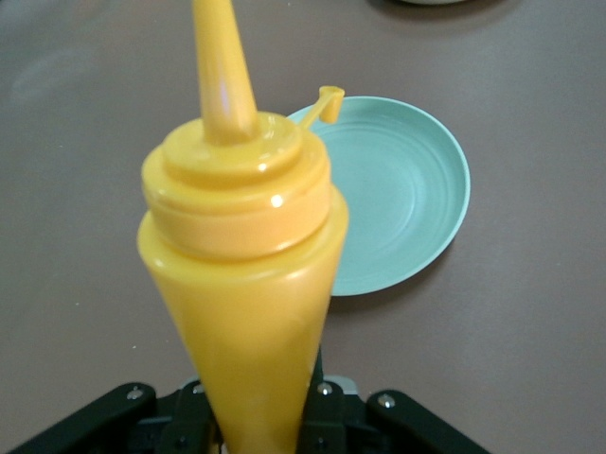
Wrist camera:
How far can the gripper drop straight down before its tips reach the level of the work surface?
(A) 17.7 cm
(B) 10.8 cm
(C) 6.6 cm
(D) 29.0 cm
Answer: B
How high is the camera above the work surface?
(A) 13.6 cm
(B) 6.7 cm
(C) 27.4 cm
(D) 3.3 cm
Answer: C
